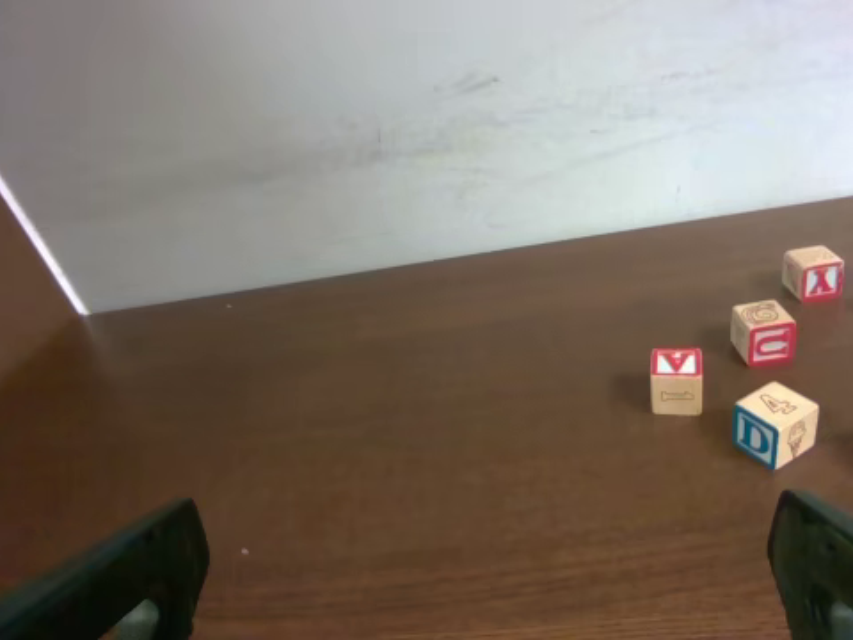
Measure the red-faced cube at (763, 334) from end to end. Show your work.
Actual span ≈ 4.3 cm
Endpoints: (763, 301), (763, 365)
Span in the image = 365 − 301 = 64 px
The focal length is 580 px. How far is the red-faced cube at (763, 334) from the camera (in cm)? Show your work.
Depth = focal length × actual span ÷ span in the image = 580 × 4.3 ÷ 64 = 39.0 cm
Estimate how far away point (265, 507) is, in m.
0.355
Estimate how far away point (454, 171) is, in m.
0.601
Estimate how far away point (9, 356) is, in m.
0.604
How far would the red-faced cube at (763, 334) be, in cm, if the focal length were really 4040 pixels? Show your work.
Depth = focal length × actual span ÷ span in the image = 4040 × 4.3 ÷ 64 = 271.4 cm
